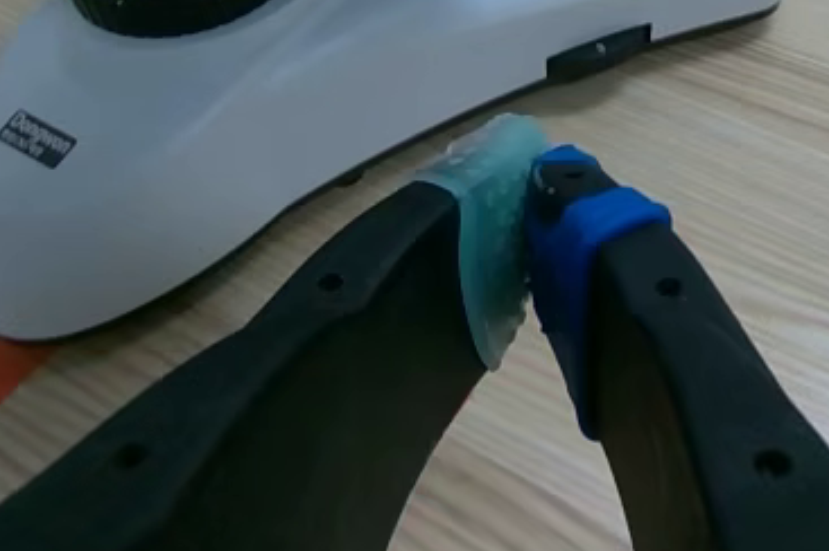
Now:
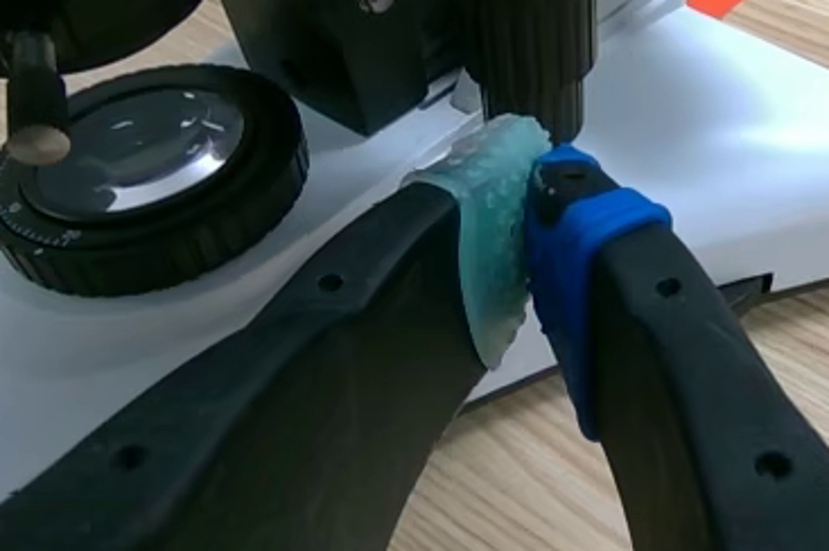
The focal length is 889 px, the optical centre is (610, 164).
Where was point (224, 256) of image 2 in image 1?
[248, 6]
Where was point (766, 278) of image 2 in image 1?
[646, 28]
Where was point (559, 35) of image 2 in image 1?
out of view
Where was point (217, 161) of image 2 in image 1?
out of view
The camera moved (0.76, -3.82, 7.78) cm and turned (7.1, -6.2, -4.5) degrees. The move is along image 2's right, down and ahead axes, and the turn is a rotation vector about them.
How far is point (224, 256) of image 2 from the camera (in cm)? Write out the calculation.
In image 1: (248, 6)
Lens distortion: small
Corrected for the turn = (248, 6) rotated by (-7.1, 6.2, 4.5) degrees = (369, 99)
Parallax in y = 99 − 256 = -157 px
Pixels from centre = 99 − 164 = -65 px
Depth = (focal length × move down − pixels from centre × move ahead) / parallax = (889 × (-3.82) − (-65) × 7.78) / (-157) = (-3395.98 − (-505.7)) / (-157) = -2890.28 / (-157) = 18.4 cm
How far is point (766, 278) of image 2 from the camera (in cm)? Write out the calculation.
In image 1: (646, 28)
Lens distortion: small
Corrected for the turn = (646, 28) rotated by (-7.1, 6.2, 4.5) degrees = (749, 145)
Parallax in y = 145 − 278 = -133 px
Pixels from centre = 145 − 164 = -19 px
Depth = (focal length × move down − pixels from centre × move ahead) / parallax = (889 × (-3.82) − (-19) × 7.78) / (-133) = (-3395.98 − (-147.82)) / (-133) = -3248.16 / (-133) = 24.4 cm
